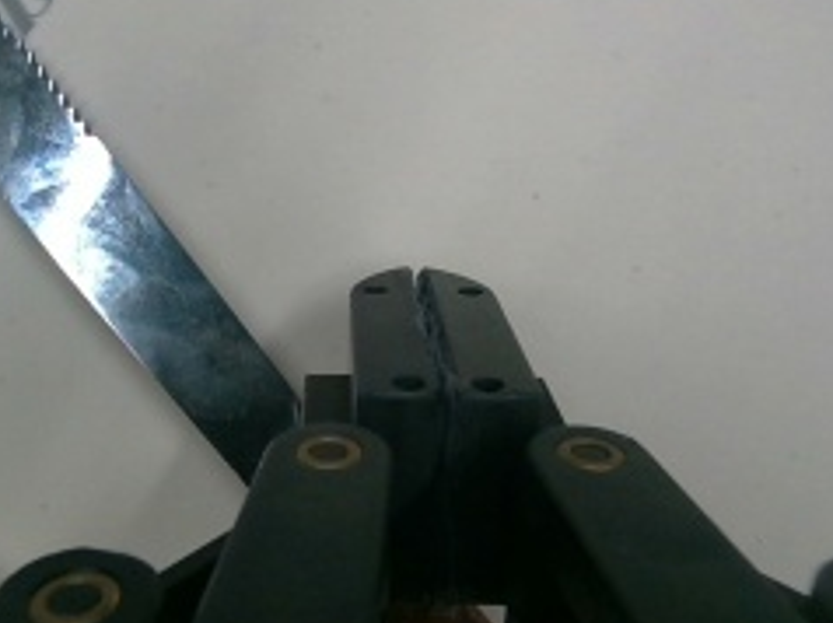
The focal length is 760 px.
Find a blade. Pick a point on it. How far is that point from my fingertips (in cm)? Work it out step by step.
Where the fingertips would meet: at (428, 381), depth ≈ 11.2 cm
Blade: at (68, 190), depth ≈ 10.7 cm
Ahead = object depth − fingertip depth = 10.7 − 11.2 = -0.5 cm
Right of the fingertips ≈ -5.1 cm
Down from the fingertips ≈ -2.7 cm
Distance = √(ahead² + right² + down²) = √((-0.5)² + (-5.1)² + (-2.7)²) = 5.8 cm
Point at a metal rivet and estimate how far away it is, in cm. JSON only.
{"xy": [75, 603], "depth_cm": 5.9}
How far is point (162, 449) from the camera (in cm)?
10.5
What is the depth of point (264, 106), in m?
0.110
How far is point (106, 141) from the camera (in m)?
0.108
